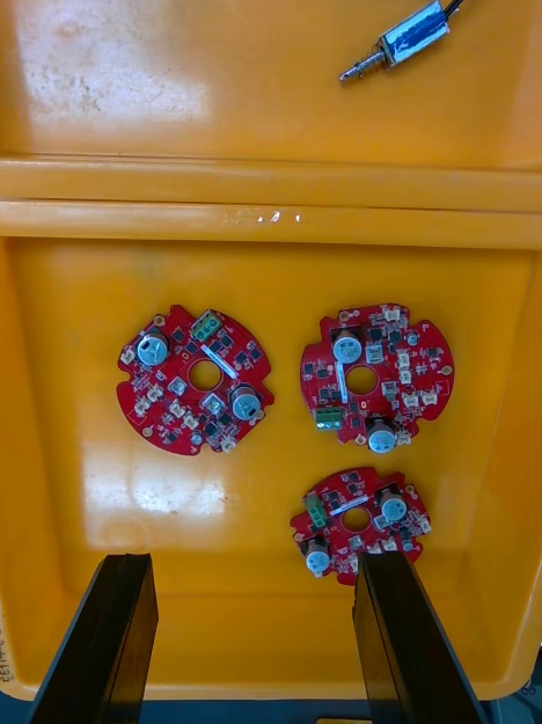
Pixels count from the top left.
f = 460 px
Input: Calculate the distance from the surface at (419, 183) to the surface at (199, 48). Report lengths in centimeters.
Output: Best guess: 13.1 cm.
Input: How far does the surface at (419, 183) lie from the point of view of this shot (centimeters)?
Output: Approximately 18.6 cm.
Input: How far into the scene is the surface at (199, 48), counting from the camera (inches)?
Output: Around 8.6 in.
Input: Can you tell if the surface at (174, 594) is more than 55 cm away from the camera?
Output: No.
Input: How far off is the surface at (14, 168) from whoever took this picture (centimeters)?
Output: I'd estimate 17.7 cm.
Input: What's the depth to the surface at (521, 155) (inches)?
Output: Estimated at 9.6 in.
